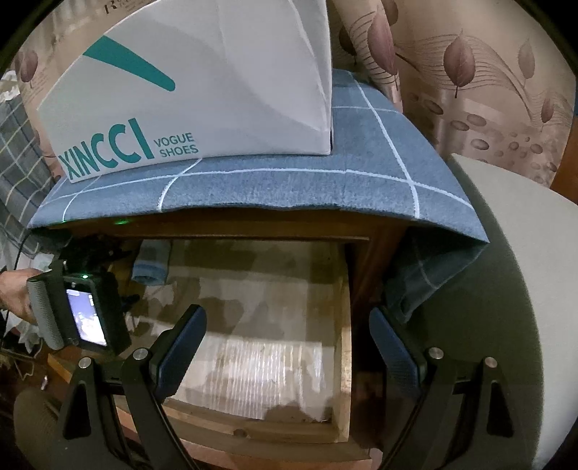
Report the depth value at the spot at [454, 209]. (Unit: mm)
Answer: About 93 mm.
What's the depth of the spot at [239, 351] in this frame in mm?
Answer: About 271 mm.
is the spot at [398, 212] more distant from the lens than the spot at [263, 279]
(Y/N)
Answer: N.
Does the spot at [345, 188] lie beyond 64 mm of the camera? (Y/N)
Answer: Y.
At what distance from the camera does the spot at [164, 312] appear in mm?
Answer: About 307 mm.
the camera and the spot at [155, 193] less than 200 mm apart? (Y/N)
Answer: Y.
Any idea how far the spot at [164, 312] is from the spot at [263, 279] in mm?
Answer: About 172 mm.
